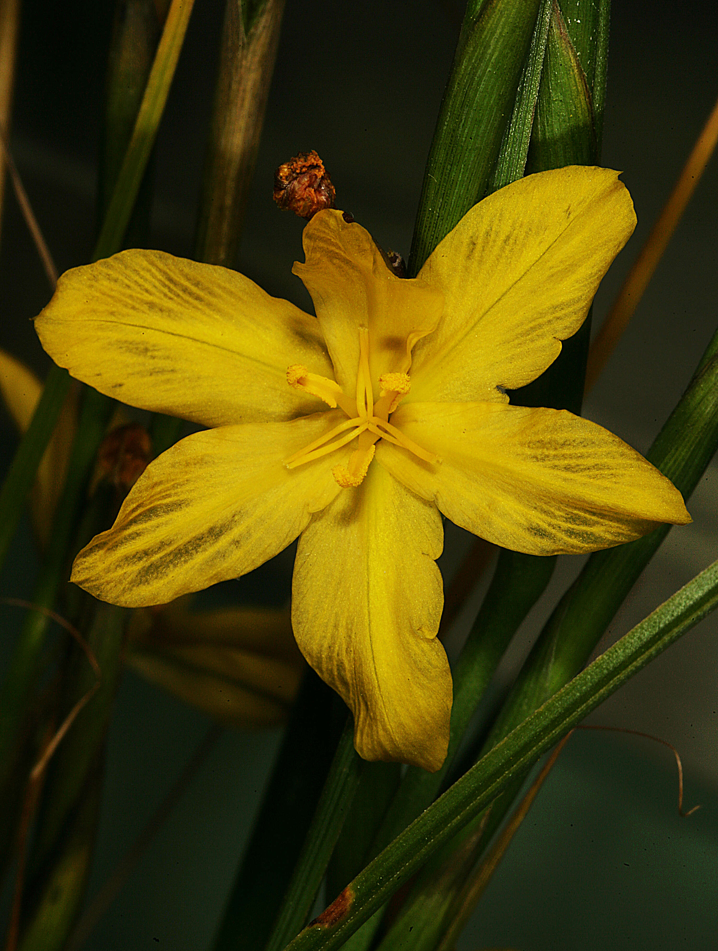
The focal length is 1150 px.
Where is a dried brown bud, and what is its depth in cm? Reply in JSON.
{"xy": [303, 186], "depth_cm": 6.8}
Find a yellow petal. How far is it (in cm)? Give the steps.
Position in the image: (531, 477)
Edge pixels: (382, 440), (688, 517)
Size in pixels = sqrt((688 - 382)^2 + (517 - 440)^2) = 316 px
True size: about 1.8 cm
Distance from the camera = focal length * true size / size in pixels = 1150 * 1.8 / 316 = 6.6 cm
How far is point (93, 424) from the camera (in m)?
0.10
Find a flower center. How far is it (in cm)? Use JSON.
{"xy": [358, 416], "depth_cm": 7.0}
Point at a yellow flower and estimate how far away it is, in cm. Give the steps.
Position in the image: (364, 434)
Edge pixels: (79, 557), (583, 319)
Size in pixels = sqrt((583 - 79)^2 + (557 - 319)^2) = 557 px
True size: about 3.3 cm
Distance from the camera = focal length * true size / size in pixels = 1150 * 3.3 / 557 = 6.8 cm
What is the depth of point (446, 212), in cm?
6.9
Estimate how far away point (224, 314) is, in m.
0.07
